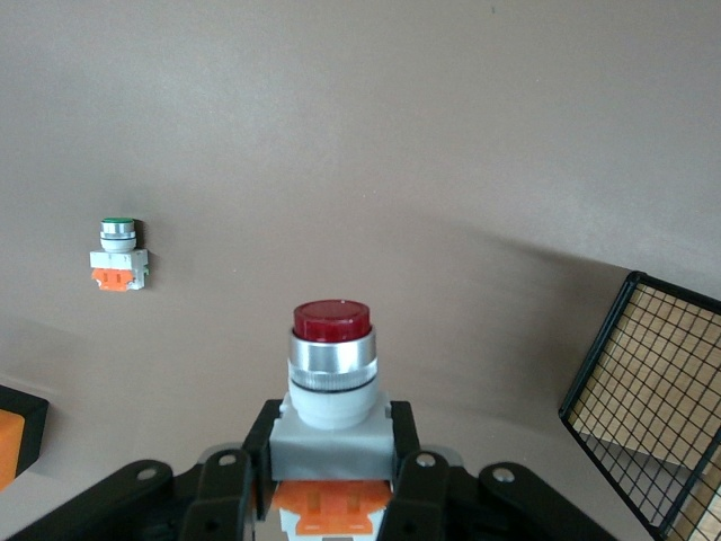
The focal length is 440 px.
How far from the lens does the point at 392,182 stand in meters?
0.384

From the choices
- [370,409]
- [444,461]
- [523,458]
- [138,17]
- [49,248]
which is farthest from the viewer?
[523,458]

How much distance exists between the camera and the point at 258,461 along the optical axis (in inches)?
4.88

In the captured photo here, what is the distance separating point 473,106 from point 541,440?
1.074ft

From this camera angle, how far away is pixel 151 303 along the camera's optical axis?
417mm

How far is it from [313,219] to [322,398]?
0.281 m

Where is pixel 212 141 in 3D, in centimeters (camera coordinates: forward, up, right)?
(38.1, 11.7, -13.3)

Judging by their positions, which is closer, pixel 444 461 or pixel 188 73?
pixel 444 461

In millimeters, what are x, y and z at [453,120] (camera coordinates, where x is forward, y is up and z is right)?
(370, 132, 76)

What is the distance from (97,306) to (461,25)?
0.416m

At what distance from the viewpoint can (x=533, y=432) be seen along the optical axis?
0.435m

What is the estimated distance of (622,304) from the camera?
395mm

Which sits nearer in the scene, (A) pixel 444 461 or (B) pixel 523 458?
(A) pixel 444 461

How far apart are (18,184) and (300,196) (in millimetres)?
258

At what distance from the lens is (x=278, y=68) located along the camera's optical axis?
0.365m

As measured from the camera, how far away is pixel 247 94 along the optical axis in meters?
0.371

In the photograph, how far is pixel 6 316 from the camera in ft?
1.395
